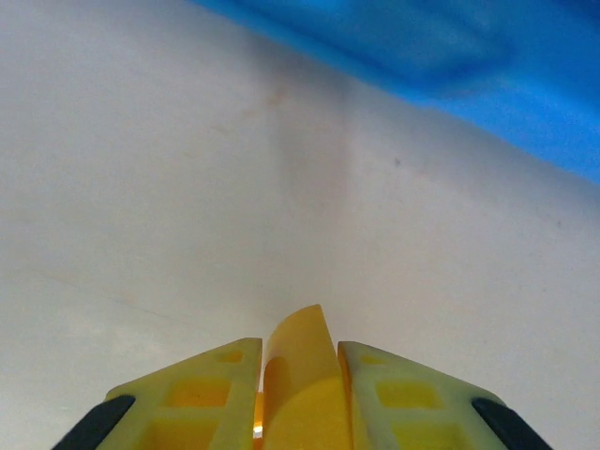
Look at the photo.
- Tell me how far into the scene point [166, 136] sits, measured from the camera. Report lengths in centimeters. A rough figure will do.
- Measured from the camera, point [166, 136] is 11 cm away.
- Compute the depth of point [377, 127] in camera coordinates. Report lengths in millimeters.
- Point [377, 127] is at a depth of 116 mm.
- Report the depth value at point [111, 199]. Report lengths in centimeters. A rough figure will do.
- Seen from the camera, point [111, 199] lies at a depth of 11 cm.
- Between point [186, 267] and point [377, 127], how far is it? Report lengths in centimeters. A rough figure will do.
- The distance of point [377, 127] from point [186, 267] is about 8 cm.
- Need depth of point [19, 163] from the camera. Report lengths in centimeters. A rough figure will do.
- Measured from the camera, point [19, 163] is 11 cm away.
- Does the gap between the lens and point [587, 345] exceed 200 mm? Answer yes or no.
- no
